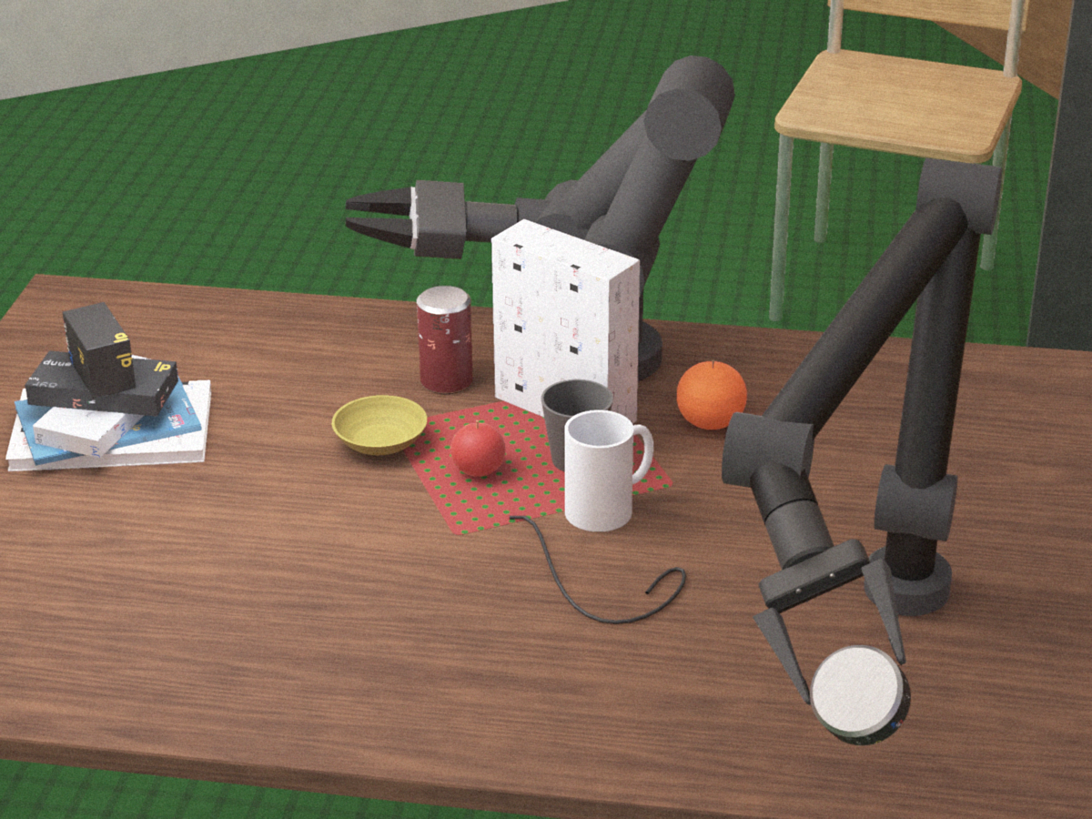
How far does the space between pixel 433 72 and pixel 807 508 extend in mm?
3838

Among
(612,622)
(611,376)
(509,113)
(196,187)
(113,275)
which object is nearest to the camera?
(612,622)

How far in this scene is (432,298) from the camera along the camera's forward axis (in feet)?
8.48

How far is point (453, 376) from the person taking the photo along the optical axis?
8.569ft

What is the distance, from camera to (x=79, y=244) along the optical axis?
4819 millimetres

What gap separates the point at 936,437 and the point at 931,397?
43 mm

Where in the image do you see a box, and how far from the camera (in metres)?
[99, 349], 2.442 metres

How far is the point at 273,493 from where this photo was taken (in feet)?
8.03

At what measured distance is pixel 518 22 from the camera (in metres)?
5.92

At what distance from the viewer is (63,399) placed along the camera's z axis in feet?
8.21

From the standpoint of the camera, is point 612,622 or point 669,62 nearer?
point 612,622

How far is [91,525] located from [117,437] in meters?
0.14

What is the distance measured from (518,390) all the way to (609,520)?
0.28m

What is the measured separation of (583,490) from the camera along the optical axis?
92.68 inches

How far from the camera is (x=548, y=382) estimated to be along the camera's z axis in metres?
2.55

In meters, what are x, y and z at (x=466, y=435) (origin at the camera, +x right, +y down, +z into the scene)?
(-0.092, 0.030, 2.446)

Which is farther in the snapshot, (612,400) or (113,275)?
(113,275)

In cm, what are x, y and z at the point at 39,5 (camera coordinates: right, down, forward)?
(-129.8, -103.5, 541.8)
